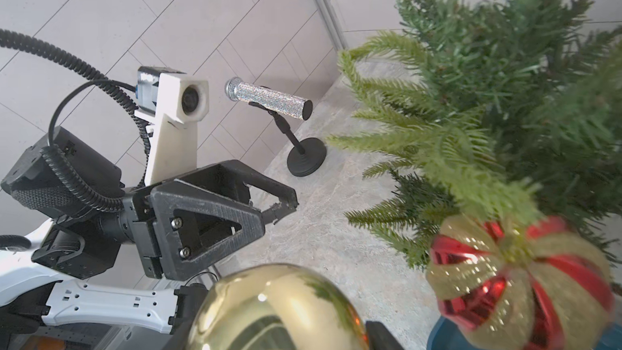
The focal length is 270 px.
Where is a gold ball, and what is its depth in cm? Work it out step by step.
Pixel: (279, 344)
Edges: (189, 335), (366, 335)
Span in pixels = 366 - 189 = 177 px
Actual span: about 5.2 cm
Depth = focal length * actual span / span in pixels = 270 * 5.2 / 177 = 7.9 cm
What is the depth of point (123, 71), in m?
0.617
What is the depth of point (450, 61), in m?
0.162
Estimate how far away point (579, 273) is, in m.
0.125
